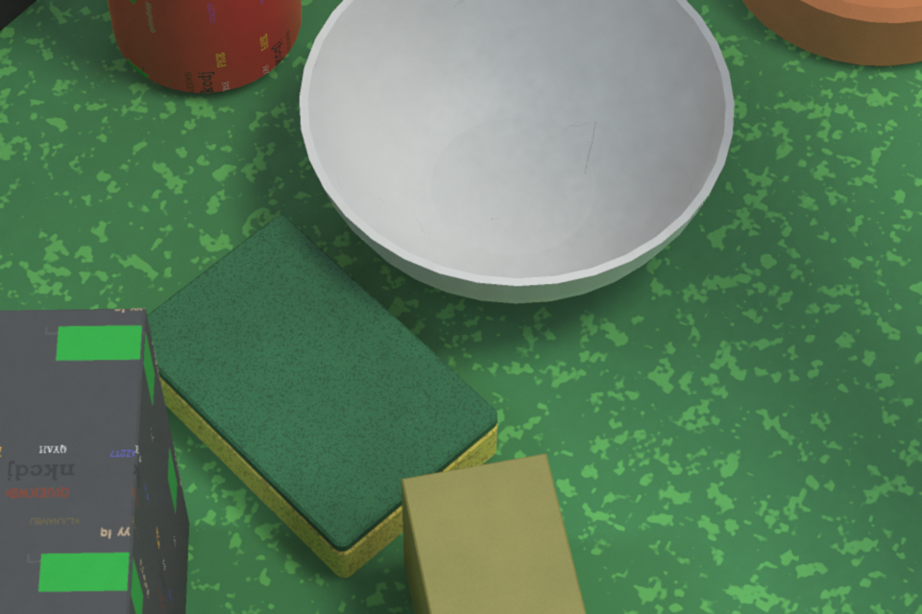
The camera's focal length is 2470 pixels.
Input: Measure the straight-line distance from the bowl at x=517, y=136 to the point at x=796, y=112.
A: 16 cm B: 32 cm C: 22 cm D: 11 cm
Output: D
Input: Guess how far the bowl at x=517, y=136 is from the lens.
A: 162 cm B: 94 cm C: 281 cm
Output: B
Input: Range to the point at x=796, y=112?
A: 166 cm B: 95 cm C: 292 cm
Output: B
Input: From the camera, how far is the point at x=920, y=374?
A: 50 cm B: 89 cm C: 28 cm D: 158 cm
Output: B
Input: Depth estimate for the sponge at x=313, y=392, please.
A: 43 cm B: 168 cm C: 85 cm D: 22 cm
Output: C
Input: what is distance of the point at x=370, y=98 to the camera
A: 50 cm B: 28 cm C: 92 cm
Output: C
